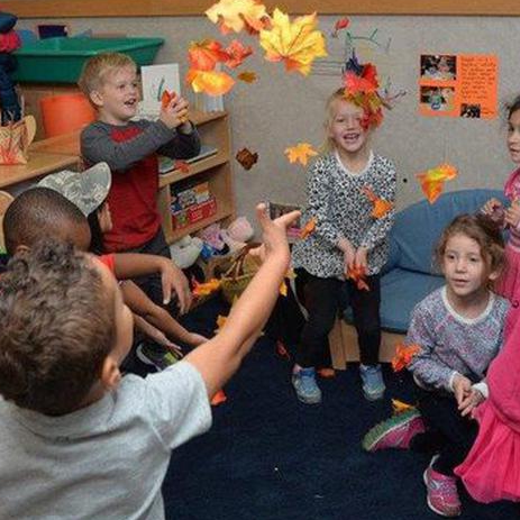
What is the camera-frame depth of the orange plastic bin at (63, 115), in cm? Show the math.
Edge pixels: (40, 115), (94, 115)
Physical size across the line of sight ≈ 24.2 cm
Apparent size = 94 − 40 = 54 px
Focal length ≈ 890 px
Depth = focal length × physical size ÷ apparent size = 890 × 24.2 ÷ 54 = 398.9 cm
